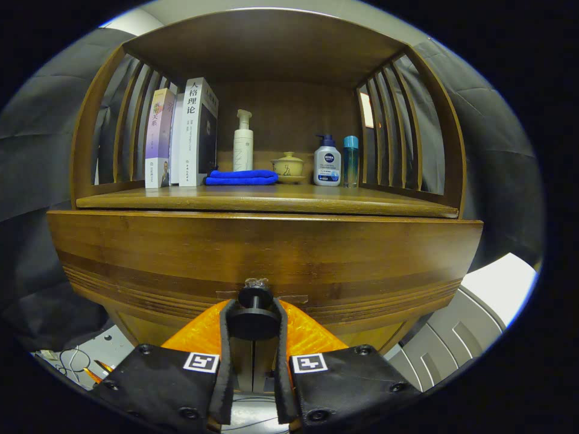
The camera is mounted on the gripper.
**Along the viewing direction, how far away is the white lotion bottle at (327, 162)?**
The z-distance from the camera to the white lotion bottle at (327, 162) is 16.9 inches.

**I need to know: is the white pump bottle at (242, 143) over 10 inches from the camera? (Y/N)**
Y.

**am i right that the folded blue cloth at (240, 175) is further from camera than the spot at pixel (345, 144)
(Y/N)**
N.

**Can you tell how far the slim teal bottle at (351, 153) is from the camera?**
The slim teal bottle at (351, 153) appears at a camera distance of 17.1 inches.

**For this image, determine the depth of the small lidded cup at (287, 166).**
The small lidded cup at (287, 166) is at a depth of 16.4 inches.

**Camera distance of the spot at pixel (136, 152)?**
The spot at pixel (136, 152) has a depth from the camera of 11.1 inches.

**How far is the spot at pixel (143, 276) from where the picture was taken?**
The estimated depth of the spot at pixel (143, 276) from the camera is 6.1 inches.

